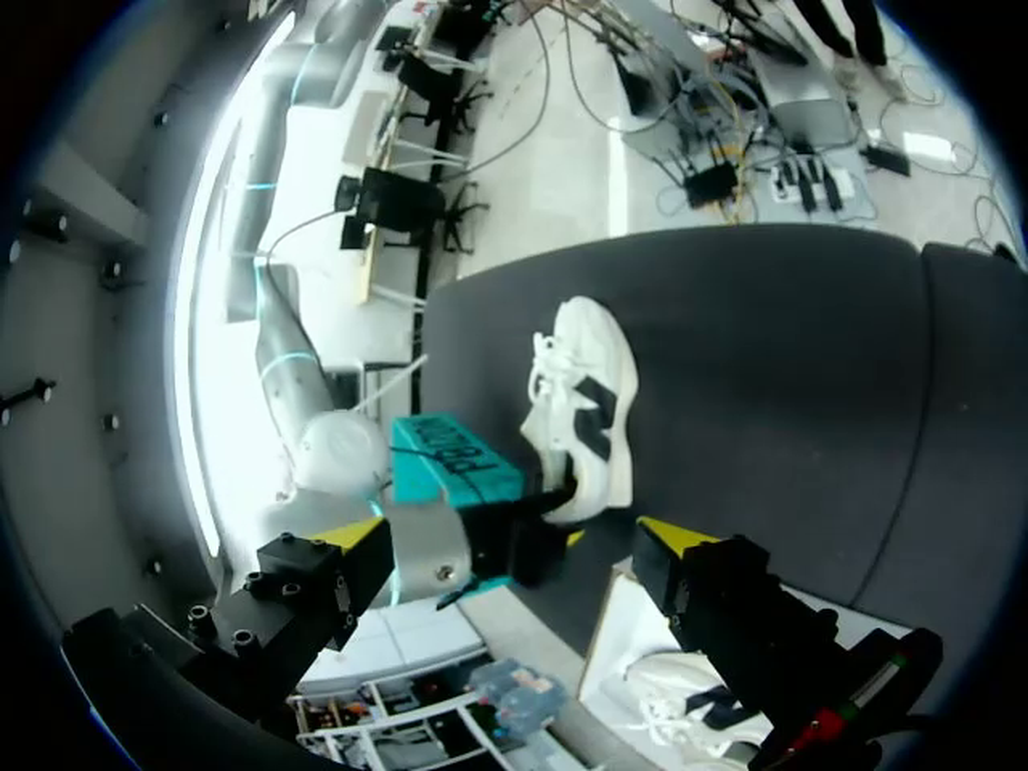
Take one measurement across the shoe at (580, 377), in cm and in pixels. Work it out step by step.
True span ~ 28.1 cm
Edge pixels: (574, 520), (584, 297)
Span in pixels = sqrt((584 - 574)**2 + (520 - 297)**2) = 223 px
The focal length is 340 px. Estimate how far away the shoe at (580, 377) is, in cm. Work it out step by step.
Depth = focal length * true span / span in pixels = 340 * 28.1 / 223 = 42.8 cm
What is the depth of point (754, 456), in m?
0.280
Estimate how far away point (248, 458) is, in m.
2.515
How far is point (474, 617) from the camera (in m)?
2.712
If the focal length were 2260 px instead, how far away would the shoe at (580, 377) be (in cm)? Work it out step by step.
Depth = focal length * true span / span in pixels = 2260 * 28.1 / 223 = 284.8 cm
